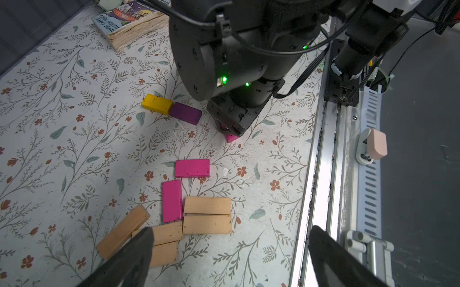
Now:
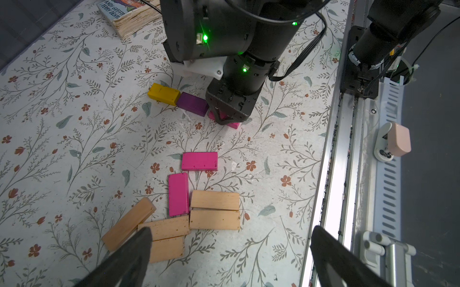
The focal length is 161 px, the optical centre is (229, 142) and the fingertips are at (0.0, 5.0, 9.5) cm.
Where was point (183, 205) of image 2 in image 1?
[176, 211]
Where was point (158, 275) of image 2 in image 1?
[152, 281]
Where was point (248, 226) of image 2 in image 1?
[239, 229]
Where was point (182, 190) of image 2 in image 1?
[175, 197]
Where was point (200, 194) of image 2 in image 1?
[193, 200]
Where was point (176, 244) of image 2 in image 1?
[170, 250]
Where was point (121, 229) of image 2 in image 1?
[115, 237]
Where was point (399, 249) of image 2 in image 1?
[379, 246]
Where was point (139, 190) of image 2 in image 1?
[133, 198]
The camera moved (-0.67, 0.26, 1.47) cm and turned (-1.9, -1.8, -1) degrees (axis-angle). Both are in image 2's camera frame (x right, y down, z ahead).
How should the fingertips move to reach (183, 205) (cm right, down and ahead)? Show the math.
Match in image 1: (176, 211)
Lens distortion: small
Corrected for the turn = (176, 211) rotated by (1.9, 1.8, 1) degrees = (181, 203)
Disparity in x = 181 − 183 = -2 px, too small to triangulate
Depth by eye ≈ 24.8 cm
Right of the camera ≈ -7.2 cm
Down from the camera ≈ 9.1 cm
From the fingertips = (right, down, depth) − fingertips = (-7.2, 9.1, 24.8) − (0.0, 5.0, 9.5) = (-7.2, 4.1, 15.3) cm
Between the fingers? no
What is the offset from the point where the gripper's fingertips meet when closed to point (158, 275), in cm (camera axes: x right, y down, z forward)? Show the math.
Match in image 1: (152, 281)
Lens distortion: small
Corrected for the turn = (152, 281) rotated by (1.9, 1.8, 1) degrees = (158, 269)
Disparity in y = 269 − 275 = -6 px, too small to triangulate
Depth by eye ≈ 22.7 cm
Right of the camera ≈ -10.1 cm
Down from the camera ≈ 17.6 cm
From the fingertips = (right, down, depth) − fingertips = (-10.1, 17.6, 22.7) − (0.0, 5.0, 9.5) = (-10.1, 12.6, 13.2) cm
Between the fingers? no
